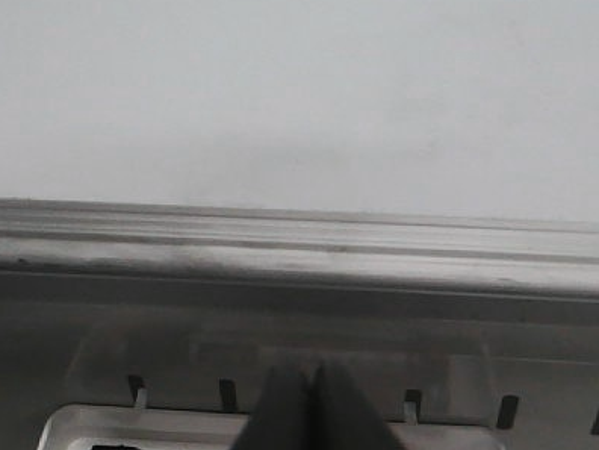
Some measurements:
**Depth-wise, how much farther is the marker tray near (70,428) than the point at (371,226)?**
5.4 inches

